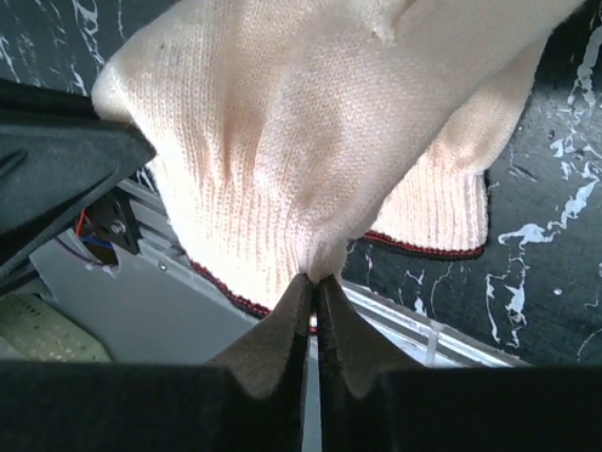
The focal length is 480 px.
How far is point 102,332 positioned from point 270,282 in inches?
25.87

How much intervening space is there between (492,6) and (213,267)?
0.108m

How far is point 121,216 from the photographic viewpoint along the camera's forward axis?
41.5 cm

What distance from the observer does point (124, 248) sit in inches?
17.98

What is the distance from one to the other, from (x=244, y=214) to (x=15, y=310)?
831 millimetres

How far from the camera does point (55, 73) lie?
0.365 metres

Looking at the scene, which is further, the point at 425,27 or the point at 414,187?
the point at 414,187

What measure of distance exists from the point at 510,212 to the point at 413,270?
0.222ft

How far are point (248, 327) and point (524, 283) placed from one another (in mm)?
247

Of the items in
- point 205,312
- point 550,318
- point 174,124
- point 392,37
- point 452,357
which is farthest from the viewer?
point 205,312

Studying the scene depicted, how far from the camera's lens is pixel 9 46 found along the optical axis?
1.276 feet

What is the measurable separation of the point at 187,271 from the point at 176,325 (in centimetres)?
11.8

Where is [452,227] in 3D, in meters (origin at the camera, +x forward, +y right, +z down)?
(0.201, 0.065, 0.001)

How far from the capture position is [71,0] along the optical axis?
0.300 m

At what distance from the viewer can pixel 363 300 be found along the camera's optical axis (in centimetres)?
28.7

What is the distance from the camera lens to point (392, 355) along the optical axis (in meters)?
0.082

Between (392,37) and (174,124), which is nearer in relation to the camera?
(392,37)

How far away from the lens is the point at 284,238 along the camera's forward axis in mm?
136

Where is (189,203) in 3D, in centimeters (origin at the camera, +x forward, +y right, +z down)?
(14.5, -3.3, -0.7)

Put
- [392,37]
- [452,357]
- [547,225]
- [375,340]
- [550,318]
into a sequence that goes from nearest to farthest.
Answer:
[375,340]
[392,37]
[547,225]
[550,318]
[452,357]

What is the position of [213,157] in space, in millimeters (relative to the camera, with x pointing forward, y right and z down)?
(134, -24, -19)

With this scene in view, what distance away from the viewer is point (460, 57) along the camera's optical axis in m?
0.110

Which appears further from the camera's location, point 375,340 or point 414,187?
point 414,187
